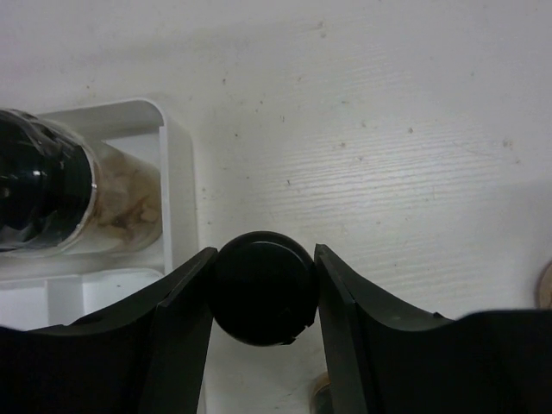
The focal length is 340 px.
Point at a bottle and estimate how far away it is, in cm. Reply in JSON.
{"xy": [78, 196], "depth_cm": 13.9}
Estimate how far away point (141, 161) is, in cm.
22.1
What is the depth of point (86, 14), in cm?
25.4
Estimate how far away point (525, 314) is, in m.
0.03
